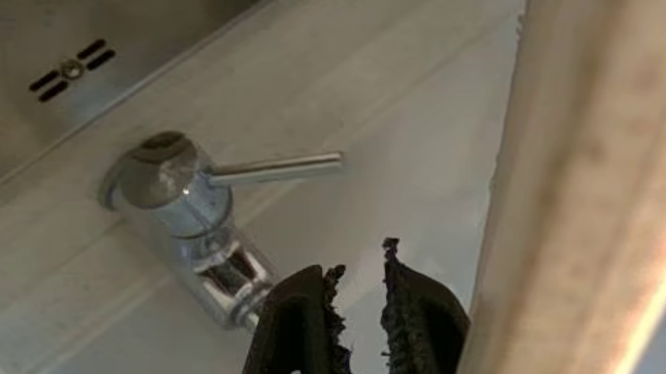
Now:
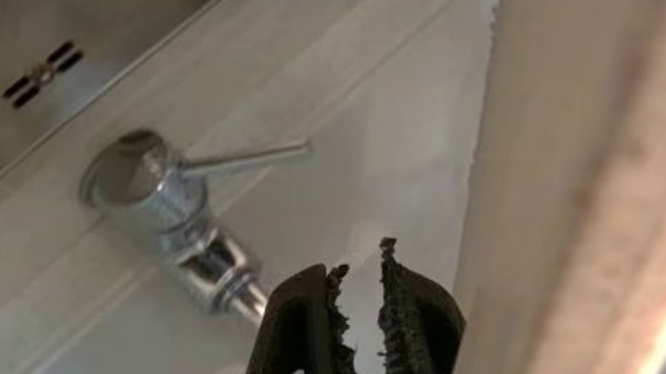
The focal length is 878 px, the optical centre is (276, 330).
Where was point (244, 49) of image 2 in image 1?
[277, 61]
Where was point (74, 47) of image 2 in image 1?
[105, 45]
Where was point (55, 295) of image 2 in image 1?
[64, 297]
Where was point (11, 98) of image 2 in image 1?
[37, 92]
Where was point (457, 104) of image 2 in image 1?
[486, 133]
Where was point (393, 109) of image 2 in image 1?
[421, 134]
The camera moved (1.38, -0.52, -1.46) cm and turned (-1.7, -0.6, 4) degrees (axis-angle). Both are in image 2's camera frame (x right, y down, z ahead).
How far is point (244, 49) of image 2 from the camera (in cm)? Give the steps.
In image 1: (277, 61)
Lens distortion: small
With the camera's turn undone = (277, 61) rotated by (1.7, 0.6, -4) degrees = (266, 33)
Shift in x = 266 - 244 = 22 px
Pixels from centre = 266 - 276 = -10 px
Depth = (focal length * move right - pixels from centre * move ahead) / shift = (878 * 1.38 - (-10) * (-1.46)) / 22 = (1211.64 - 14.6) / 22 = 1197.04 / 22 = 54.4 cm
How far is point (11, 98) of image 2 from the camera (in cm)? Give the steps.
In image 1: (37, 92)
Lens distortion: small
With the camera's turn undone = (37, 92) rotated by (1.7, 0.6, -4) degrees = (28, 82)
Shift in x = 28 - 11 = 17 px
Pixels from centre = 28 - 276 = -248 px
Depth = (focal length * move right - pixels from centre * move ahead) / shift = (878 * 1.38 - (-248) * (-1.46)) / 17 = (1211.64 - 362.08) / 17 = 849.56 / 17 = 50.0 cm
